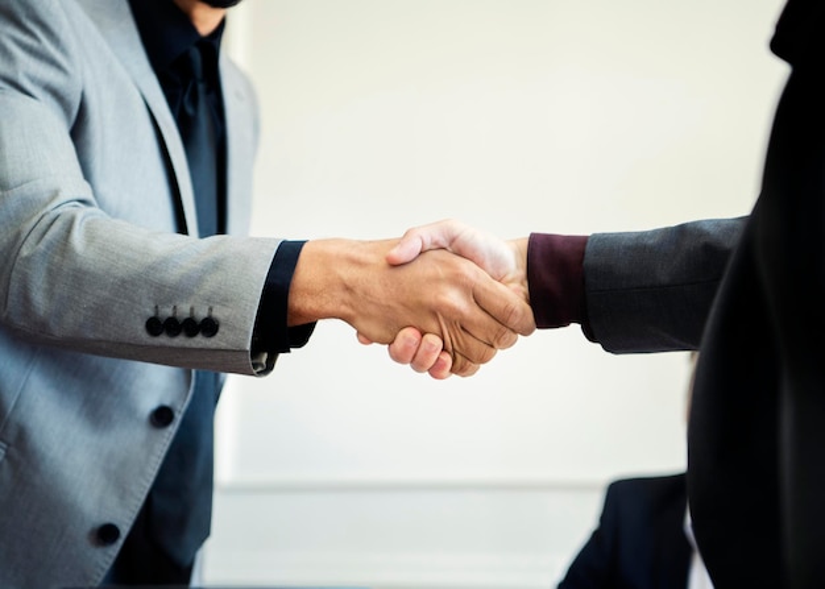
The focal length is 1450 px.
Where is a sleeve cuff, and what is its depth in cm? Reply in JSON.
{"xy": [277, 311], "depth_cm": 123.4}
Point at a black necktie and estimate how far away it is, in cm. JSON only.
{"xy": [199, 136], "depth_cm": 151.4}
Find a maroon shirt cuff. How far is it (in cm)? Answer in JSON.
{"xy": [556, 280], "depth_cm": 138.5}
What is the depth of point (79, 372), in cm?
131.5
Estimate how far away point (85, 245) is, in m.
1.216
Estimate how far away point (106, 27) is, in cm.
140.4
